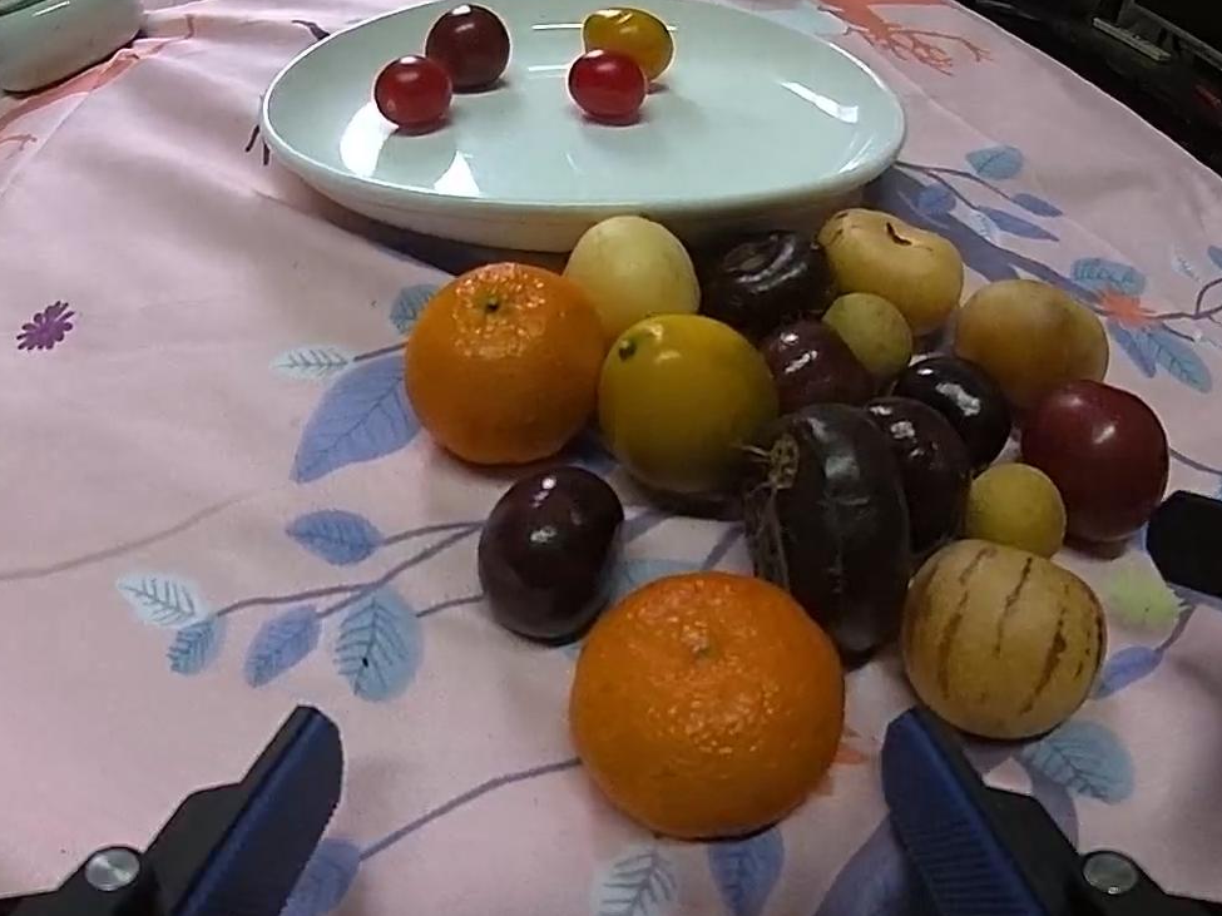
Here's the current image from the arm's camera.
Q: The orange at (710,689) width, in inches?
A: 1.7 inches.
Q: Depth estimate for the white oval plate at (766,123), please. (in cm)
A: 30.2 centimetres.
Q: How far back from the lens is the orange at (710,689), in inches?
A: 4.4 inches.
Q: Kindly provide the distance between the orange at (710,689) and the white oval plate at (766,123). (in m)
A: 0.276 metres.
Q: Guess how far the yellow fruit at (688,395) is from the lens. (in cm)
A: 15.2 centimetres.
